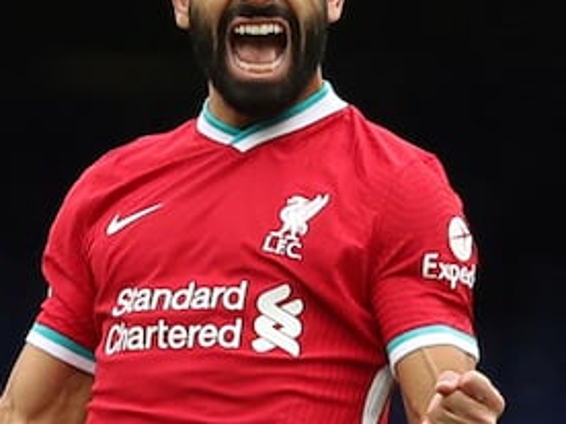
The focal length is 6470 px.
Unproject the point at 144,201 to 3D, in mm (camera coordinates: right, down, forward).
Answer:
(-210, -16, 9836)

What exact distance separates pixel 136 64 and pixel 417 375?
107 feet

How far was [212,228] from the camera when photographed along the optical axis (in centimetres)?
963

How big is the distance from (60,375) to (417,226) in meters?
0.91

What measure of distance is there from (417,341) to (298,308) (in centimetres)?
29

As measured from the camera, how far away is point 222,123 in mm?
9892

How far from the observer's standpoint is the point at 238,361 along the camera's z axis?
9506 millimetres

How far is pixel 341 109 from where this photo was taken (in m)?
9.88

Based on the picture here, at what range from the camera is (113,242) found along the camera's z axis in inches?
387

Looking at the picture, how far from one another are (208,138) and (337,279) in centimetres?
51

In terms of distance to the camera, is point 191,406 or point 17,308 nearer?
point 191,406

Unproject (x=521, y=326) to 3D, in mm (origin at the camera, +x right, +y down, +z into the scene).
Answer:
(1303, 626, 35311)

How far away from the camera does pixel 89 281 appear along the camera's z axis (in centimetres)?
999

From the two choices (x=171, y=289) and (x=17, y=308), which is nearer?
(x=171, y=289)

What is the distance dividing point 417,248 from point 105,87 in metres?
32.0

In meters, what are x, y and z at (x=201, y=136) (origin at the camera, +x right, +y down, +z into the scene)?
(-0.12, -0.12, 9.95)

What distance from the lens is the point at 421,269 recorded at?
9430mm

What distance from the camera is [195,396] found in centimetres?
954

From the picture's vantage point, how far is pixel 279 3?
9386 millimetres

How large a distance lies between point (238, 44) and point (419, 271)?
1.42 ft
